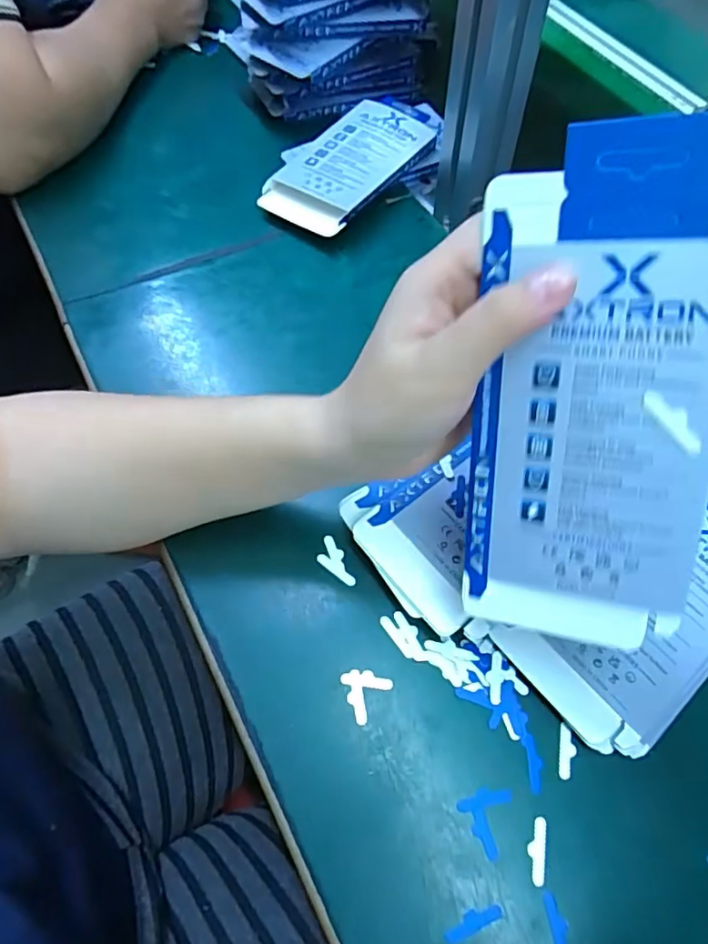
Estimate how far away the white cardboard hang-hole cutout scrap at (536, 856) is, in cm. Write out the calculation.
Edges: (539, 816), (536, 887)
Real size ~ 3.3 cm
Apparent size = sqrt((539 - 536)**2 + (887 - 816)**2) = 71 px
Focal length ~ 550 px
Depth = focal length * real size / apparent size = 550 * 3.3 / 71 = 25.6 cm
